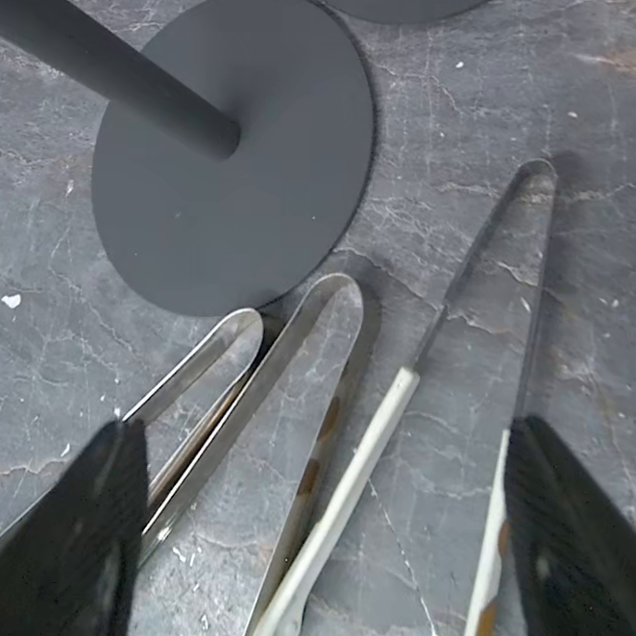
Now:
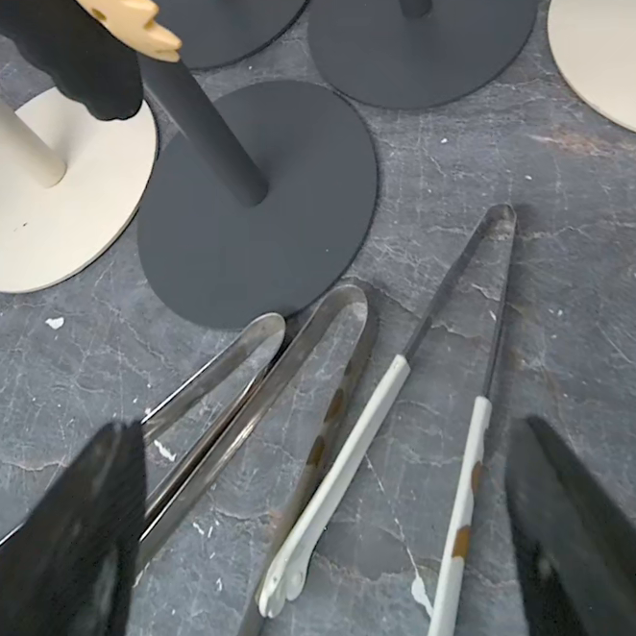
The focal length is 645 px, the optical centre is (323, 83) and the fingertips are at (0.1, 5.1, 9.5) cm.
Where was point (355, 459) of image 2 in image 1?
[358, 488]
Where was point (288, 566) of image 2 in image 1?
[285, 613]
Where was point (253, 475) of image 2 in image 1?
[237, 495]
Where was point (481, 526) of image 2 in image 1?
[504, 595]
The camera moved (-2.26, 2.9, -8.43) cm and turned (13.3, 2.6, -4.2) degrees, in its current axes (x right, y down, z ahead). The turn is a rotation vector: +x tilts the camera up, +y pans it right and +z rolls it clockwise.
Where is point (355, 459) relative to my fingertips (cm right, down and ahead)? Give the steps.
Match in image 1: (358, 488)
Lens distortion: small
Without the rotation = (358, 488) rotated by (-13.3, -2.6, 4.2) degrees = (291, 738)
Disparity in y = 738 - 459 = 279 px
Pixels from centre = 738 - 83 = 655 px
Depth = (focal length · move down - pixels from centre · move ahead) / disparity = (645 · 2.9 - 655 · (-8.43)) / 279 = (1870.5 - (-5521.65)) / 279 = 7392.15 / 279 = 26.5 cm
Right of the camera ≈ 1.4 cm
Down from the camera ≈ 14.4 cm
Offset = (right, down, depth) - fingertips = (1.4, 14.4, 26.5) - (0.1, 5.1, 9.5) = (1.3, 9.3, 17.0) cm
Between the fingers? no
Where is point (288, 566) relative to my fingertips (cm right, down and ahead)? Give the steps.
Match in image 1: (285, 613)
Lens distortion: small
Without the rotation = (285, 613) rotated by (-13.3, -2.6, 4.2) degrees = (185, 927)
Disparity in y = 927 - 566 = 361 px
Pixels from centre = 927 - 83 = 844 px
Depth = (focal length · move down - pixels from centre · move ahead) / disparity = (645 · 2.9 - 844 · (-8.43)) / 361 = (1870.5 - (-7114.92)) / 361 = 8985.42 / 361 = 24.9 cm
Right of the camera ≈ -1.3 cm
Down from the camera ≈ 17.4 cm
Offset = (right, down, depth) - fingertips = (-1.3, 17.4, 24.9) - (0.1, 5.1, 9.5) = (-1.4, 12.3, 15.4) cm
Between the fingers? no
